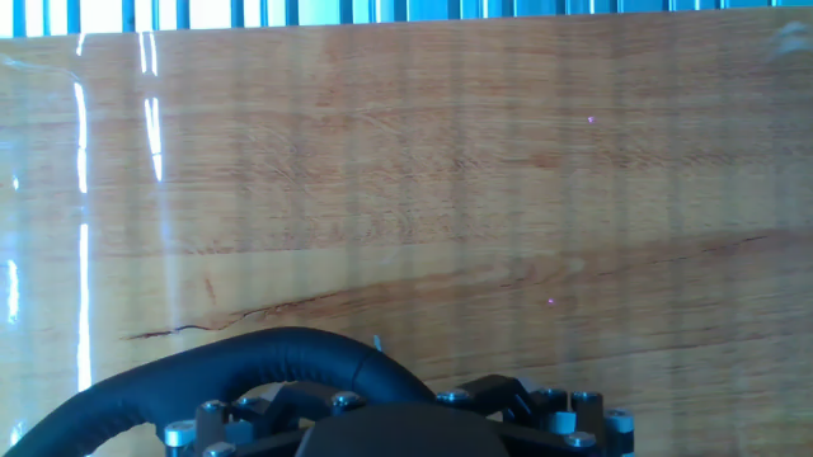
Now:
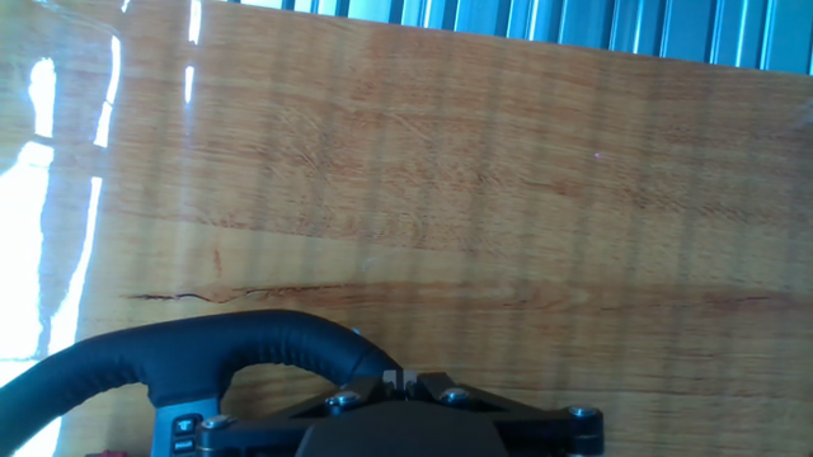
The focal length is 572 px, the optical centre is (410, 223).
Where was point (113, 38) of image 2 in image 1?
[75, 84]
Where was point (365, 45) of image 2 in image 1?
[321, 50]
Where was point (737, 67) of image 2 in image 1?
[697, 10]
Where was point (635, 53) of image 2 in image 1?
[592, 14]
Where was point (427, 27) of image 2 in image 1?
[380, 21]
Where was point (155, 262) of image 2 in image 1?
[149, 299]
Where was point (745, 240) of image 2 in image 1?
[732, 183]
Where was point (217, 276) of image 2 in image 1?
[212, 303]
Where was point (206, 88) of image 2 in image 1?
[171, 119]
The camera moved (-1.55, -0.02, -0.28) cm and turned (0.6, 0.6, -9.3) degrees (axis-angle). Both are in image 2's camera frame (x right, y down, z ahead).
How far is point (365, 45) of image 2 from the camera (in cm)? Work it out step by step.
Same point in image 1: (321, 50)
Lens distortion: small
Corrected for the turn = (321, 50) rotated by (-0.6, -0.6, 9.3) degrees = (344, 44)
Disparity in x = 344 − 365 = -21 px
Pixels from centre = 344 − 410 = -66 px
Depth = (focal length × move right − pixels from centre × move ahead) ÷ disparity = (572 × (-1.55) − (-66) × (-0.28)) ÷ (-21) = (-886.6 − 18.48) ÷ (-21) = -905.08 ÷ (-21) = 43.1 cm
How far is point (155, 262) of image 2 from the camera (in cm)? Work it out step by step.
Same point in image 1: (149, 299)
Lens distortion: small
Corrected for the turn = (149, 299) rotated by (-0.6, -0.6, 9.3) degrees = (132, 262)
Disparity in x = 132 − 155 = -23 px
Pixels from centre = 132 − 410 = -278 px
Depth = (focal length × move right − pixels from centre × move ahead) ÷ disparity = (572 × (-1.55) − (-278) × (-0.28)) ÷ (-23) = (-886.6 − 77.84) ÷ (-23) = -964.44 ÷ (-23) = 41.9 cm
